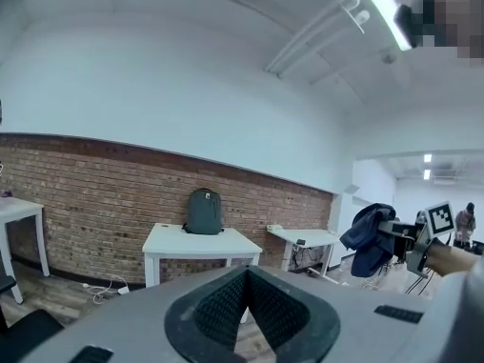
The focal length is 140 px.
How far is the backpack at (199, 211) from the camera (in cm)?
120.3
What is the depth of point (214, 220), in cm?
119.6
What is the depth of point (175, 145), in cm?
111.4
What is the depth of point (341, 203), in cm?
220.0
